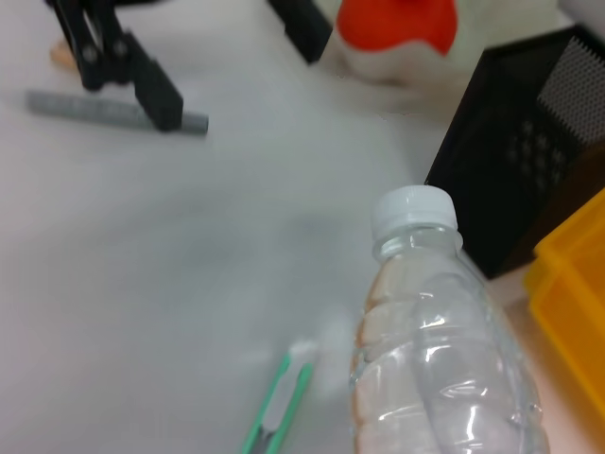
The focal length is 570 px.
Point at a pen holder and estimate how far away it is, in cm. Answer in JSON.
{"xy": [521, 160], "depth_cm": 28.5}
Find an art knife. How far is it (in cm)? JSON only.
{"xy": [279, 406], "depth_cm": 26.6}
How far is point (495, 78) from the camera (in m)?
0.281
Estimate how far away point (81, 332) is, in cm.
28.7
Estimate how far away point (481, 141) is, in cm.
30.4
